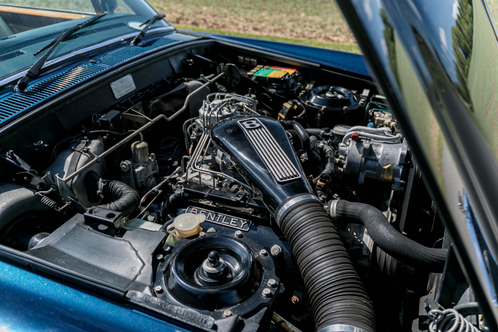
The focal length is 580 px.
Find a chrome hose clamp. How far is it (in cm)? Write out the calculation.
Position in the image: (292, 203)
Opposite edges: (275, 215), (312, 194)
Apparent size = √((312 - 275)² + (215 - 194)²) = 43 px
Real size ≈ 9.3 cm
Depth = focal length × real size / apparent size = 580 × 9.3 / 43 = 125.4 cm
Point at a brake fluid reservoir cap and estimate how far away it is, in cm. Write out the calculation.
Position in the image: (187, 224)
Opposite edges: (174, 231), (205, 216)
Apparent size = √((205 - 174)² + (231 - 216)²) = 34 px
Real size ≈ 7.5 cm
Depth = focal length × real size / apparent size = 580 × 7.5 / 34 = 127.9 cm
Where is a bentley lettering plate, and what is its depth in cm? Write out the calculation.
Position in the image: (222, 218)
Opposite edges: (186, 208), (250, 226)
Apparent size = √((250 - 186)² + (226 - 208)²) = 66 px
Real size ≈ 15.5 cm
Depth = focal length × real size / apparent size = 580 × 15.5 / 66 = 136.2 cm
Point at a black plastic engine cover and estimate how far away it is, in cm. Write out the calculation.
Position in the image: (262, 157)
Opposite edges: (227, 120), (297, 193)
Apparent size = √((297 - 227)² + (193 - 120)²) = 101 px
Real size ≈ 24.2 cm
Depth = focal length × real size / apparent size = 580 × 24.2 / 101 = 139.0 cm
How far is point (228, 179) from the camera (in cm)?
156.1
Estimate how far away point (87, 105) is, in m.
1.638
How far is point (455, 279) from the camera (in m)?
1.073
